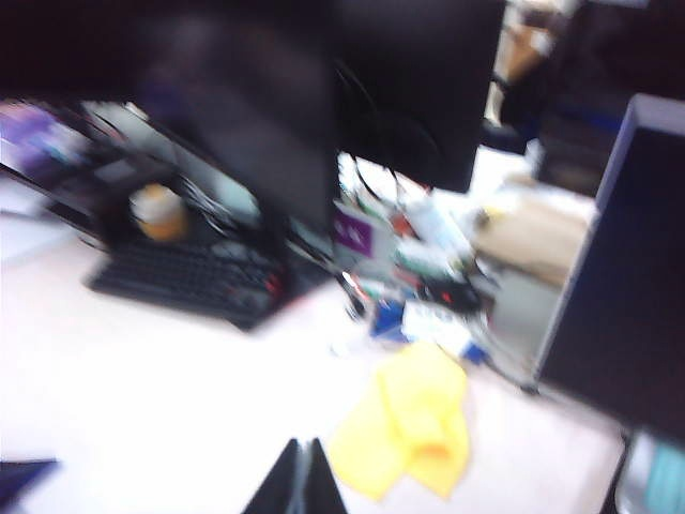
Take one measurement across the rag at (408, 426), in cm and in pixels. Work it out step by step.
Actual size ≈ 16.9 cm
Endpoints: (363, 396), (465, 465)
Size in the image = √((465 − 363)² + (465 − 396)²) = 123 px
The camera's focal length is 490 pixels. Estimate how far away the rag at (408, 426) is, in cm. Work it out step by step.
Distance = focal length × actual size / size in the image = 490 × 16.9 / 123 = 67.3 cm
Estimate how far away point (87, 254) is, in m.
1.007
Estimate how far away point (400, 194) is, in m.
0.942
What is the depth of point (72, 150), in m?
1.080
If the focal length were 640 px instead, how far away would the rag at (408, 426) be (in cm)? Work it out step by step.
Distance = focal length × actual size / size in the image = 640 × 16.9 / 123 = 87.9 cm
